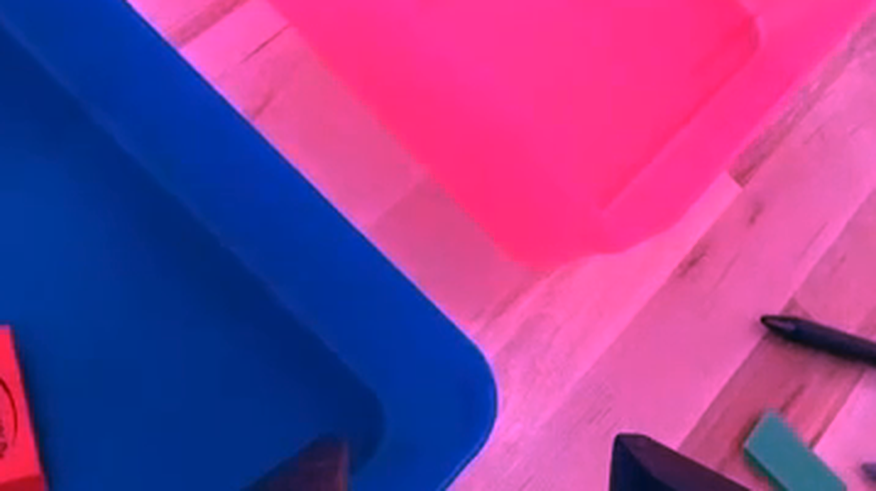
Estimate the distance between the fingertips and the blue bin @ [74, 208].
19.1 centimetres
